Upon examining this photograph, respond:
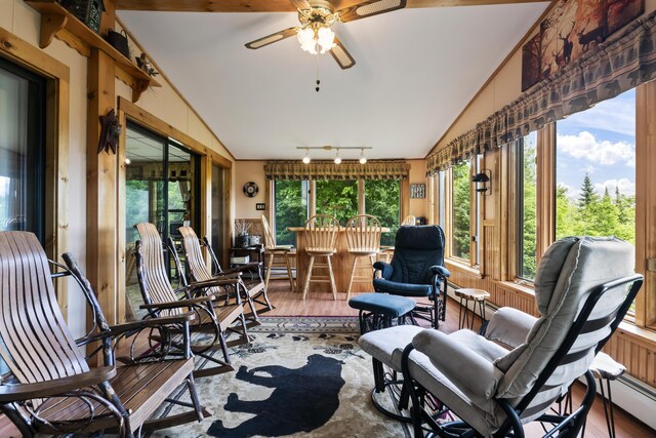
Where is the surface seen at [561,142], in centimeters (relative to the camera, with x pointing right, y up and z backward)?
(192, 63, -251)

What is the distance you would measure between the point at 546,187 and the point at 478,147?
3.64 feet

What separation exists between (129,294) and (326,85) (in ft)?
10.2

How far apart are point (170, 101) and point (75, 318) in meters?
2.51

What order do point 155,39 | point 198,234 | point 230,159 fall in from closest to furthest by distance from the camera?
1. point 155,39
2. point 198,234
3. point 230,159

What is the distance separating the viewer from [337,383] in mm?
2084

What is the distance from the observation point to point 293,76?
3582 millimetres

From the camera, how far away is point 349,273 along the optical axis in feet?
15.2

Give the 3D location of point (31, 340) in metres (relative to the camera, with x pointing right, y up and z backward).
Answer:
(-1.32, -0.54, -1.36)

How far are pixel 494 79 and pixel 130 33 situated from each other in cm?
374

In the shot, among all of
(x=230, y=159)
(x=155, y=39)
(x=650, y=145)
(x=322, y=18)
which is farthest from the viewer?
(x=230, y=159)

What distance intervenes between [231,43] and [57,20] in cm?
146

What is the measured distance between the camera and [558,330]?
101 cm

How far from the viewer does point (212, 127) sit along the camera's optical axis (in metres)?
4.77

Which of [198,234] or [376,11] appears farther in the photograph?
[198,234]

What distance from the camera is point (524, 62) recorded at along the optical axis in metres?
2.77

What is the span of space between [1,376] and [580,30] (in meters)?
4.08

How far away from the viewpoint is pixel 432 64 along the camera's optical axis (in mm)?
3312

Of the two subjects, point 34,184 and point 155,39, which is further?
point 155,39

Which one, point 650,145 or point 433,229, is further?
point 433,229

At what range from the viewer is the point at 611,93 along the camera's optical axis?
1.82m

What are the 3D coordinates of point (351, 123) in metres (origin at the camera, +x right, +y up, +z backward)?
(0.35, 1.45, -4.66)

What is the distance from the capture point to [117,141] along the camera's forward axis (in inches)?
99.2
